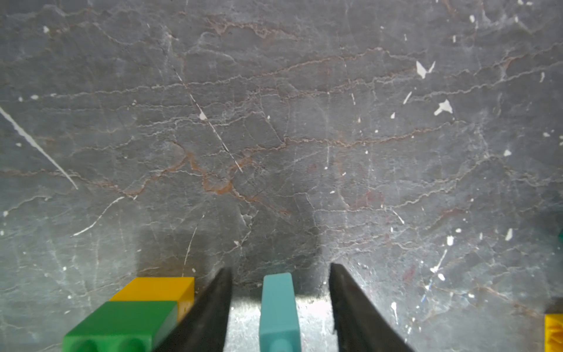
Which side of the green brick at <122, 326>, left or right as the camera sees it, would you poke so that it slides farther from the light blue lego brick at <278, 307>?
Right.

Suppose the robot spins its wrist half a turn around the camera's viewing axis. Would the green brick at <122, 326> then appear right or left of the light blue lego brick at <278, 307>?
Right.

